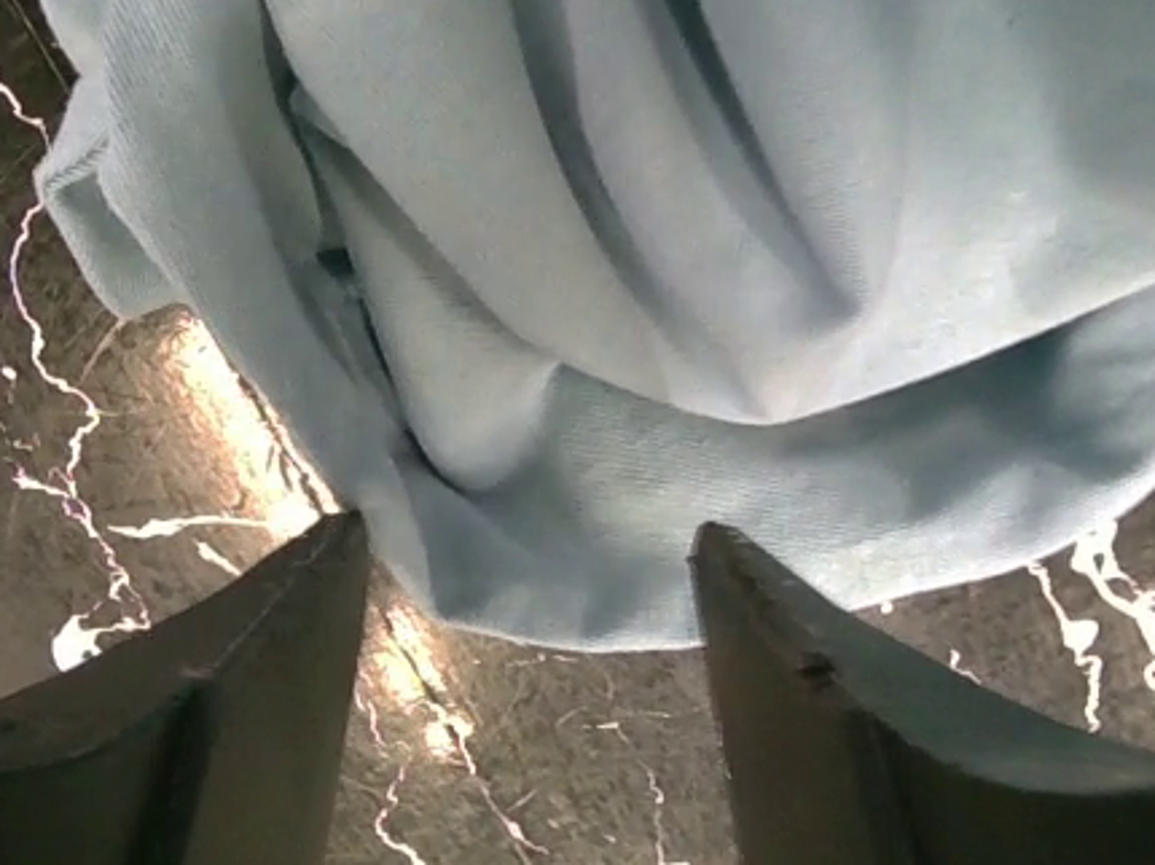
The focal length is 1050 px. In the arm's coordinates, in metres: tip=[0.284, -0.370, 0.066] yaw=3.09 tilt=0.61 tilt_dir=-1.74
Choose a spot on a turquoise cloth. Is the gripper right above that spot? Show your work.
Turquoise cloth: pixel (823, 154)
Going straight down, the gripper lands at: (524, 514)
Gap right in the picture ≈ 0.033 m
Gap up in the picture ≈ 0.055 m
Picture right, in the arm's axes = (cos(yaw), sin(yaw)) = (cos(3.09), sin(3.09)) = (-0.999, 0.052)
Picture up, in the arm's axes = (-sin(yaw), cos(yaw)) = (-0.052, -0.999)
Move = gap right * picture right + gap up * picture up = 0.033 * (-0.999, 0.052) + 0.055 * (-0.052, -0.999) = (-0.036, -0.053) m
Goal = tip + move = (0.284, -0.370) + (-0.036, -0.053) = (0.248, -0.423) m
Distance to move = sqrt((-0.036)^2 + (-0.053)^2) = 0.064 m
Lined up (within 0.02 m)? 0.064 >= 0.02, so no
